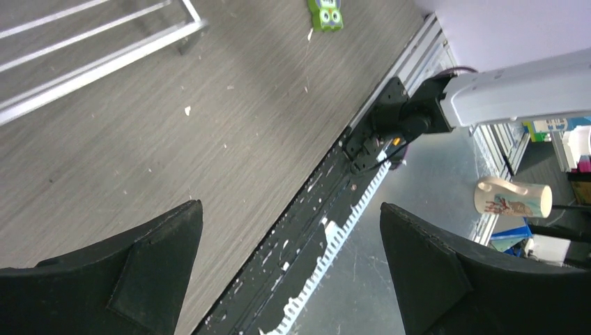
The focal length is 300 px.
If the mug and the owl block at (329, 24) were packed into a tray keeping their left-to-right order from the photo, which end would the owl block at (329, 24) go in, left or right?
left
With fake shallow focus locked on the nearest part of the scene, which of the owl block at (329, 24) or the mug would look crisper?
the owl block
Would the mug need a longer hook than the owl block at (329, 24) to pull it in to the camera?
yes
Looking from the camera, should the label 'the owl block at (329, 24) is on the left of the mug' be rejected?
no
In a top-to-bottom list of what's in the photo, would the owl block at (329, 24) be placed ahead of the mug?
yes
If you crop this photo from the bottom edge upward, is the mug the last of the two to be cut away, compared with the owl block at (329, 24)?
no
